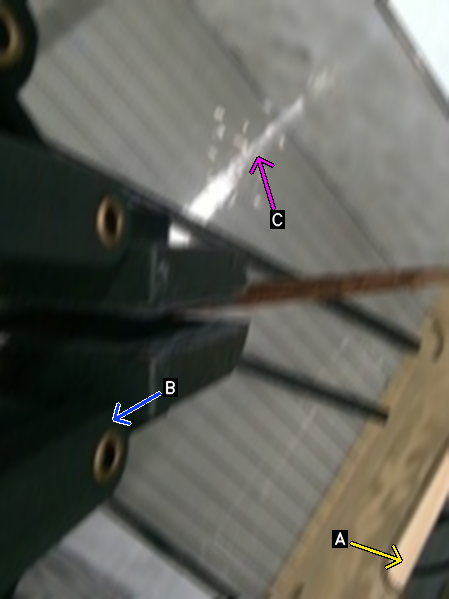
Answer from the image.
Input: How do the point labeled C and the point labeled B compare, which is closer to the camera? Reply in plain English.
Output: In this photo, of the point labeled C and the point labeled B, the one closer to the camera is the point labeled B.
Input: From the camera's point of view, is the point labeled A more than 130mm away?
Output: yes
